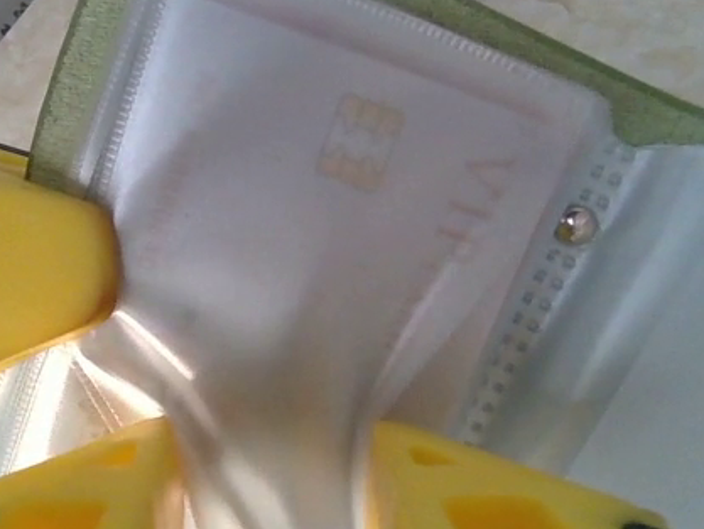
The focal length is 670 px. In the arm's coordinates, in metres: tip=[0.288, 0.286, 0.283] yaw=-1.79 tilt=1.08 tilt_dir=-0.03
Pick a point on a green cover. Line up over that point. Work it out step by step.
Green cover: at (649, 117)
Going straight down, the gripper lands at: (276, 456)
Gap right in the picture ≈ 0.056 m
Gap up in the picture ≈ 0.033 m
Picture right, in the arm's axes = (cos(yaw), sin(yaw)) = (cos(-1.79), sin(-1.79)) = (-0.217, -0.976)
Picture up, in the arm's axes = (-sin(yaw), cos(yaw)) = (0.976, -0.217)
Move = gap right · picture right + gap up · picture up = 0.056 · (-0.217, -0.976) + 0.033 · (0.976, -0.217) = (0.020, -0.062) m
New position = tip + move = (0.288, 0.286) + (0.020, -0.062) = (0.308, 0.224) m
Length of the move = √(0.020² + (-0.062)²) = 0.065 m
Lined up to begin with (within 0.02 m)? 0.065 ≥ 0.02, so no
